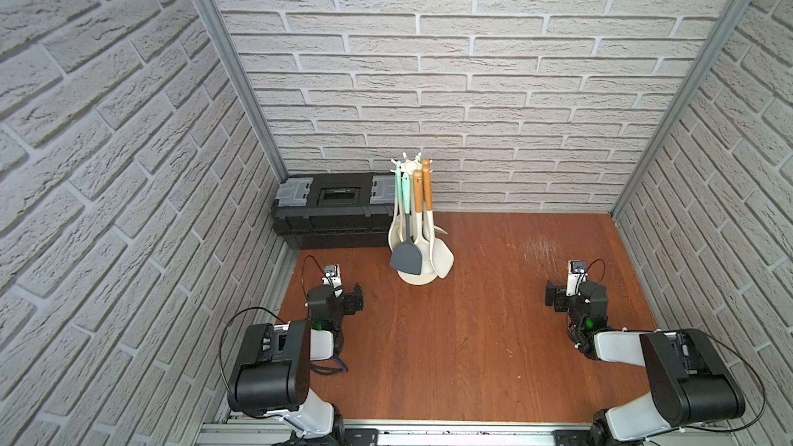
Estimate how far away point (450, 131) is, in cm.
102.5
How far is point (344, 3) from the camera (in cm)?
76.1
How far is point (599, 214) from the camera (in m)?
1.235
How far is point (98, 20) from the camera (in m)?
0.521
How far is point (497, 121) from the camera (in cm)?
99.4
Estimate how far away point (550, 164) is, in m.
1.112
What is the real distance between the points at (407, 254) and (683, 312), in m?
0.783
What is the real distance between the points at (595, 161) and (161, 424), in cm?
132.3
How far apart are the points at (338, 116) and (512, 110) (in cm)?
51.1
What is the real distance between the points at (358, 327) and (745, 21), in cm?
119.5
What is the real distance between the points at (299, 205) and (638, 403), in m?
0.959
